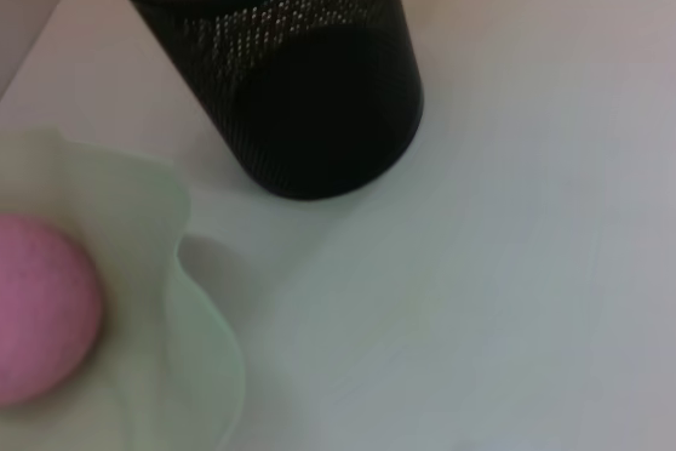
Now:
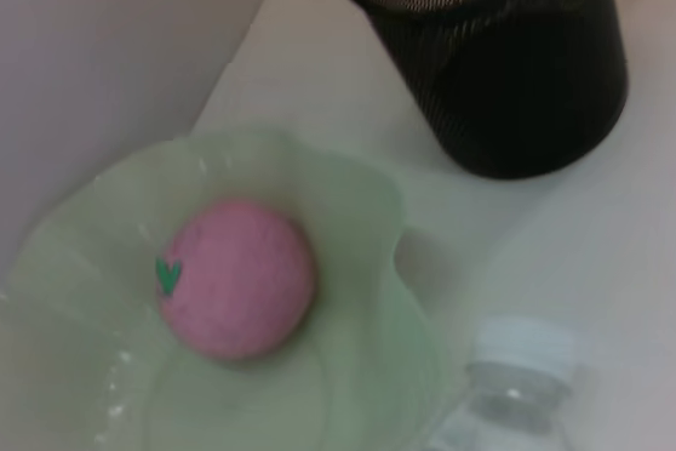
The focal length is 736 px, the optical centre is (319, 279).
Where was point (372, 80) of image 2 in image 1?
[170, 99]
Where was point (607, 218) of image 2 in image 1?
[407, 236]
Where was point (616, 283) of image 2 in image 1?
[417, 301]
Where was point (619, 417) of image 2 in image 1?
[426, 441]
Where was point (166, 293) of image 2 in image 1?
out of view
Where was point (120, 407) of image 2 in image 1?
out of view
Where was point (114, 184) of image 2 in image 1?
out of view
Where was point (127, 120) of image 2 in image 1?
out of view
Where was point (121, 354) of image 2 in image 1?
out of view
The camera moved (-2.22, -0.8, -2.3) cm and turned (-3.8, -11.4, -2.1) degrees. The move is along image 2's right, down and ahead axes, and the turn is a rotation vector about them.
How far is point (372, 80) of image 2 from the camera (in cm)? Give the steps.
Match in image 1: (170, 99)
Lens distortion: small
With the camera's turn undone = (170, 99) rotated by (3.8, 11.4, 2.1) degrees = (325, 48)
Parallax in x = 325 − 372 = -47 px
Pixels from centre = 325 − 319 = 6 px
Depth = (focal length × move right − pixels from centre × move ahead) / parallax = (736 × (-2.22) − 6 × (-2.3)) / (-47) = (-1633.92 − (-13.8)) / (-47) = -1620.12 / (-47) = 34.5 cm
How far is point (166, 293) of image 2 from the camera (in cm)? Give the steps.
Match in image 1: out of view, so can't triangulate
Estimated depth ≈ 27.5 cm
